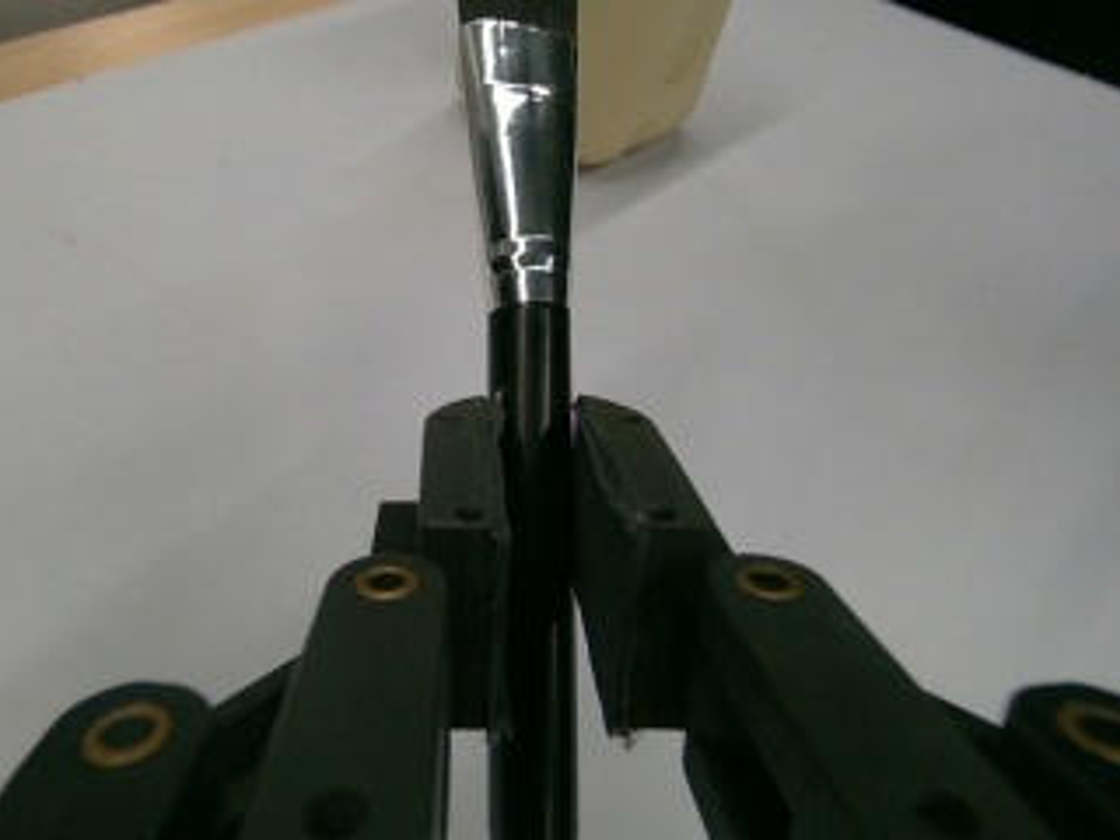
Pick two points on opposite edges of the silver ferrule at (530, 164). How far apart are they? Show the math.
Physical size ≈ 1.2 cm
Edge pixels: (474, 164), (572, 164)
Size in pixels = 572 − 474 = 98 px
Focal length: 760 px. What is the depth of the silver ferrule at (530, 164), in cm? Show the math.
Distance = focal length × physical size / size in pixels = 760 × 1.2 / 98 = 9.3 cm
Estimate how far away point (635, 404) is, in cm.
22.3
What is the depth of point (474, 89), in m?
0.099
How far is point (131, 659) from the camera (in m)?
0.167
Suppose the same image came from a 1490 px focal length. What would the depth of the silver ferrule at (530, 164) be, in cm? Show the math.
Distance = focal length × physical size / size in pixels = 1490 × 1.2 / 98 = 18.2 cm
